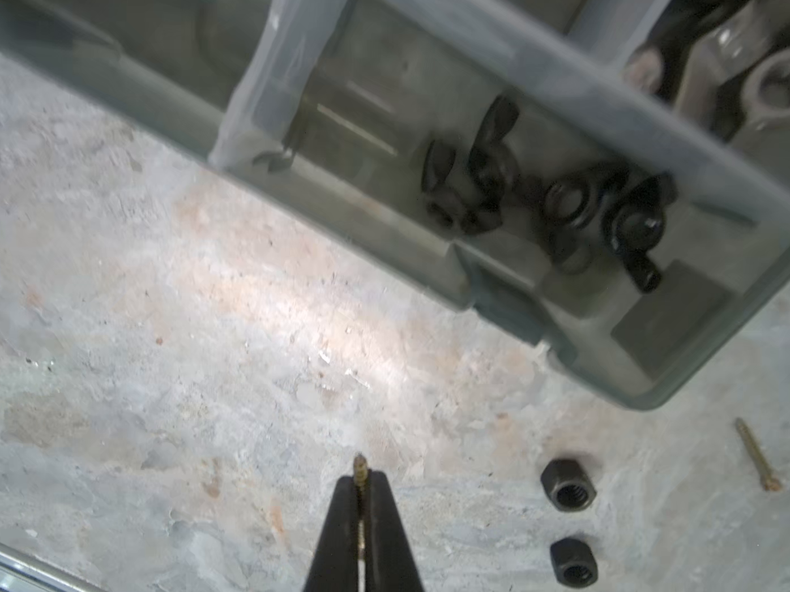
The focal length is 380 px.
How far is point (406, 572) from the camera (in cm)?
6.3
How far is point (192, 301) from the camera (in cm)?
18.7
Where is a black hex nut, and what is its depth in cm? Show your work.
Pixel: (567, 484)
Edges: (548, 497), (585, 473)
Size in the image = sqrt((585 - 548)^2 + (497 - 473)^2) = 44 px
True size ≈ 2.1 cm
Depth = focal length * true size / size in the image = 380 * 2.1 / 44 = 18.1 cm
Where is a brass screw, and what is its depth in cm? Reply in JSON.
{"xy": [771, 484], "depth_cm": 17.9}
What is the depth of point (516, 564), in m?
0.222
